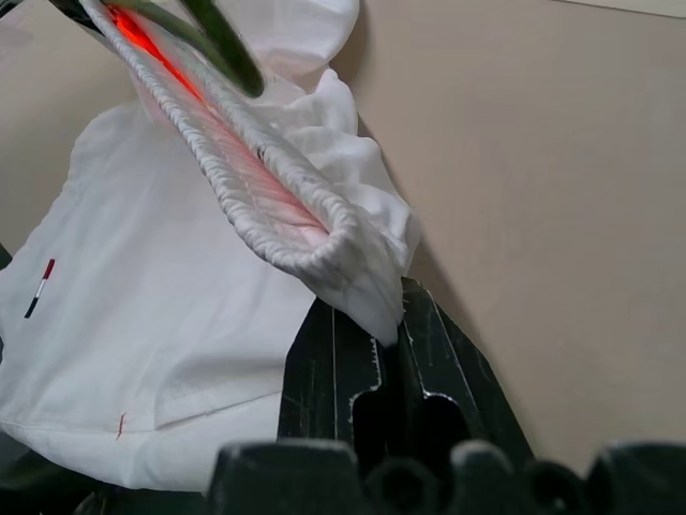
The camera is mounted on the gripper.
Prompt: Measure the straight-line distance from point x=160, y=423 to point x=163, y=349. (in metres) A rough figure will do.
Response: 0.03 m

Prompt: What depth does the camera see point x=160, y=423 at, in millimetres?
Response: 162 mm

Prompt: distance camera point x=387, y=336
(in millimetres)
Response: 67 mm

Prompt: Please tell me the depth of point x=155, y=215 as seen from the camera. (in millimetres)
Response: 242 mm

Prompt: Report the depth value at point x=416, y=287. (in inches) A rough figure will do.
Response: 3 in

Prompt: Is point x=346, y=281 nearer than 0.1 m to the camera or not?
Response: yes

